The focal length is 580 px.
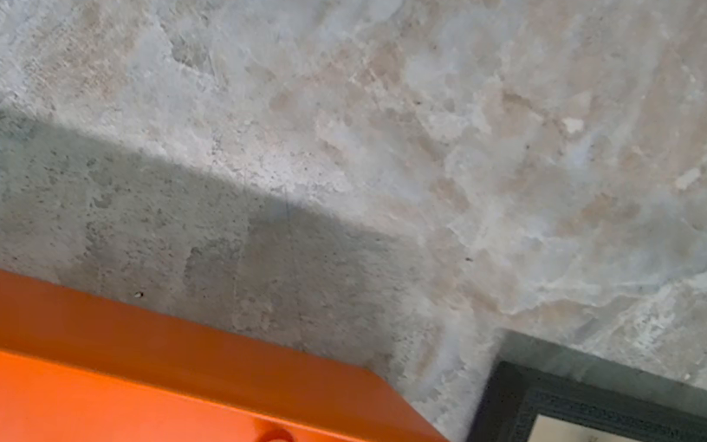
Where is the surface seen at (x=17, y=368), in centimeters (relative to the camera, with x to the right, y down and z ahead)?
(-10.9, 4.5, 16.9)

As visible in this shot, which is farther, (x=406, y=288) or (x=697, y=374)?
(x=697, y=374)

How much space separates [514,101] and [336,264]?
8.2 centimetres

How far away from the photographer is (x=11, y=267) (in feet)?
0.55

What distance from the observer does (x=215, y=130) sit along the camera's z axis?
0.616 feet

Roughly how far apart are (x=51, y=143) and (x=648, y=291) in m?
0.23

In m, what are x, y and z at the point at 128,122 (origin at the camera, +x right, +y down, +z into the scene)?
(-0.072, -0.029, 0.177)

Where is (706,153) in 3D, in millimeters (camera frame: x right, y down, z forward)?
(126, -22, 260)

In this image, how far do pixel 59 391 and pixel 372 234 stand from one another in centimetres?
11.9

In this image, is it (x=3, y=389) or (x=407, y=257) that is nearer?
(x=3, y=389)

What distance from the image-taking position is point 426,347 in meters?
0.23

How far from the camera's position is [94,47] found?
0.17 meters

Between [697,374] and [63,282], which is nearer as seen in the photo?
[63,282]

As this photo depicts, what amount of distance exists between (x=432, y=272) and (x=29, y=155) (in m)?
0.14

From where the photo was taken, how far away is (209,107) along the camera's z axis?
0.19 metres

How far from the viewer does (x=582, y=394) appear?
9.42 inches

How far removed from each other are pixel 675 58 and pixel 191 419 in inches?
8.34

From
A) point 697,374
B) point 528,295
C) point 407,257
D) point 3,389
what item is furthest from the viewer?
point 697,374

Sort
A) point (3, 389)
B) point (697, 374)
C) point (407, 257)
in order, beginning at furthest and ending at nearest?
1. point (697, 374)
2. point (407, 257)
3. point (3, 389)

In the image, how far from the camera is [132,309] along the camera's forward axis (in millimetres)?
177

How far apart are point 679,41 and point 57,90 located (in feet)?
0.72

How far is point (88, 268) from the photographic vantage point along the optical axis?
0.580 ft

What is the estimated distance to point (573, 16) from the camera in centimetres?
23.1
